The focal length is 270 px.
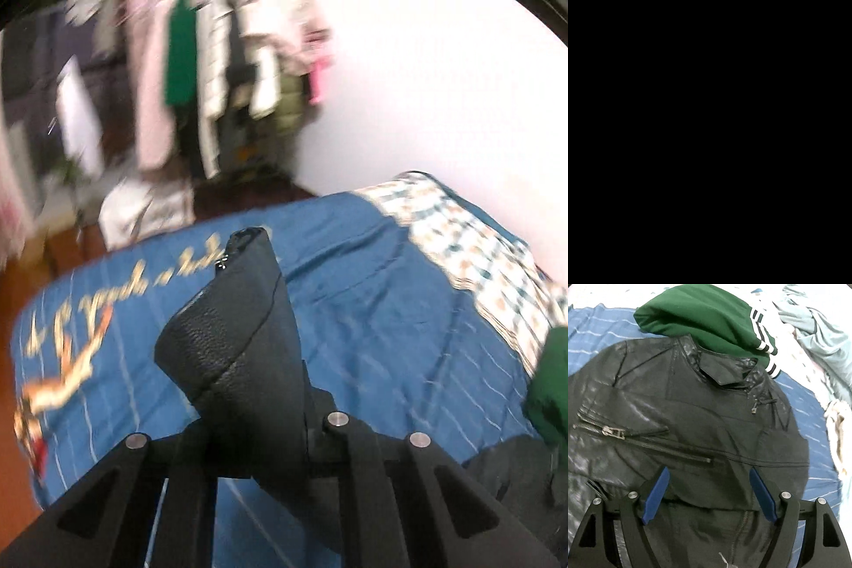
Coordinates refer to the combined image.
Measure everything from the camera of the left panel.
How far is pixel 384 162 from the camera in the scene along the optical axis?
109.7 centimetres

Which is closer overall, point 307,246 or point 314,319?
point 314,319

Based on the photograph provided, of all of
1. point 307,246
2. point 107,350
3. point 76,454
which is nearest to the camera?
point 76,454

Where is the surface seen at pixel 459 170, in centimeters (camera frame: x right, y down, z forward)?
(70.8, -46.2, 84.0)

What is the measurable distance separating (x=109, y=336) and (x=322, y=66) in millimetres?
1470

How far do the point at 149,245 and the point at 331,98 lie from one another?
1.246 meters

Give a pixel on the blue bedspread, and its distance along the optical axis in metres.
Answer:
[383, 306], 0.396 metres

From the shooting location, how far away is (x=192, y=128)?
3.368ft

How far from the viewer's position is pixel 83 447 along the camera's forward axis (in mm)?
178

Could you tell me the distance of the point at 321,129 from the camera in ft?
4.178

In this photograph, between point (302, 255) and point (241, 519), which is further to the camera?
point (302, 255)

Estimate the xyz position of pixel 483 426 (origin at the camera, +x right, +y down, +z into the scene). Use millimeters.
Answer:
(281, 194, 256)

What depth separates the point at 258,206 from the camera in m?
1.424

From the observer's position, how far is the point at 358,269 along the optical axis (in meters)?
0.447

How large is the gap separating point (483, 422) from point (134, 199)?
145.3cm

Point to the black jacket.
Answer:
[239,332]

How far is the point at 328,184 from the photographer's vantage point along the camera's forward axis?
1.402 meters

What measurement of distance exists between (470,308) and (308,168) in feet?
4.201

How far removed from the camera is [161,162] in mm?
997
